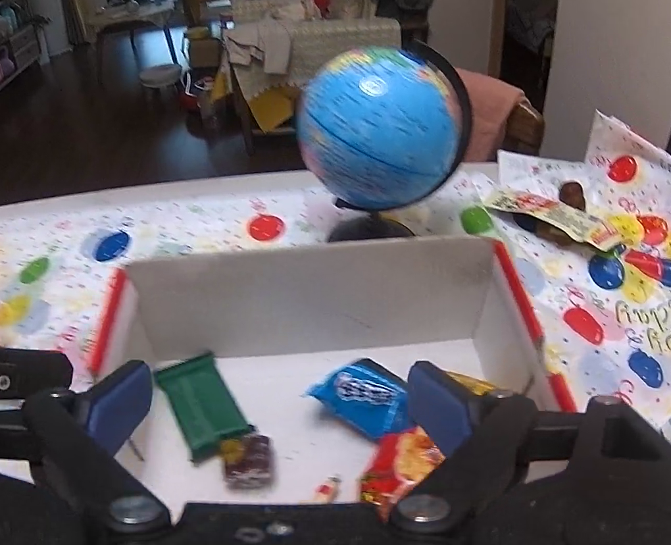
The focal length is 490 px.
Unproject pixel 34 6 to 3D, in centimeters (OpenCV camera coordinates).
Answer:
(-274.4, -248.6, 343.4)

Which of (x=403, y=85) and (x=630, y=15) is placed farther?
(x=630, y=15)

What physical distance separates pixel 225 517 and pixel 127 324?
29.1cm

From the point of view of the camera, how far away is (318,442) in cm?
34.5

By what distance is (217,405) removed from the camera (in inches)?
14.05

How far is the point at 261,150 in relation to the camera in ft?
7.04

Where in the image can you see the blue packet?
(358, 395)

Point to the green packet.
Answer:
[200,405]

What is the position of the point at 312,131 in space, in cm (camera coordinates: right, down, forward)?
(-1.7, -11.2, 38.0)

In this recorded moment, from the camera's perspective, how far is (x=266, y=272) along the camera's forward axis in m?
0.35

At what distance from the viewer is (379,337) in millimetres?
403

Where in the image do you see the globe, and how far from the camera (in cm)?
(378, 135), 35.5 cm

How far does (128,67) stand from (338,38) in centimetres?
226.9

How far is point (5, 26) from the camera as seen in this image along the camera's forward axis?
3046 millimetres

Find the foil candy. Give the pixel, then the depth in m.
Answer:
[250, 461], 0.308 m

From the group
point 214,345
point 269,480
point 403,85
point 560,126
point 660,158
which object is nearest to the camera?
point 269,480

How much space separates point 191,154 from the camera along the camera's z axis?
218.8 centimetres

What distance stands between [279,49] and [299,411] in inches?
67.54

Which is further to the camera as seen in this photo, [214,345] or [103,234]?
[103,234]

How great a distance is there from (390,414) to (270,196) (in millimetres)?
346

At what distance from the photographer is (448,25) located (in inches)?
74.17
